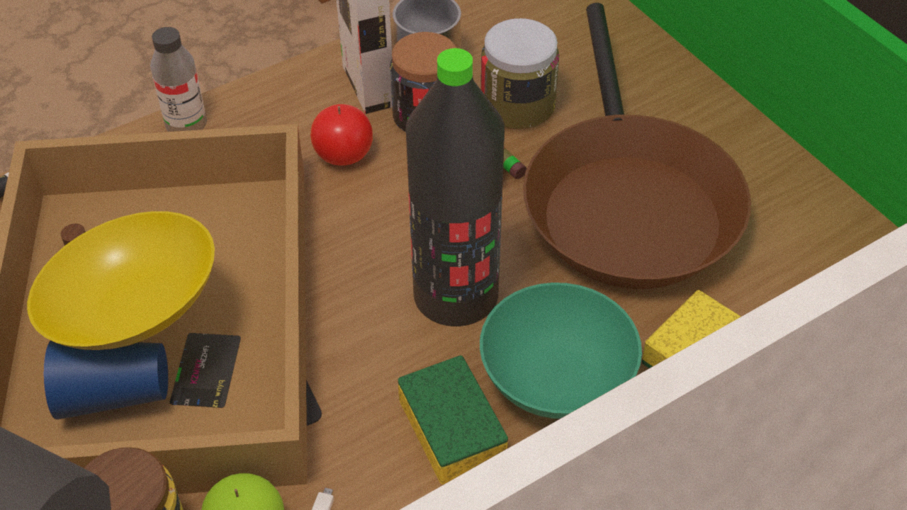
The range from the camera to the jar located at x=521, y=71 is 135 cm.
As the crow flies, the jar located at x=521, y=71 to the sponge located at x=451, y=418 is 43 cm.
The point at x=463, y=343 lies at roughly 121 cm from the camera.
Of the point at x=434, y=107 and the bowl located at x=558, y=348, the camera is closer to the point at x=434, y=107.
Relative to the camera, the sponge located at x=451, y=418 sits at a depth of 111 cm.
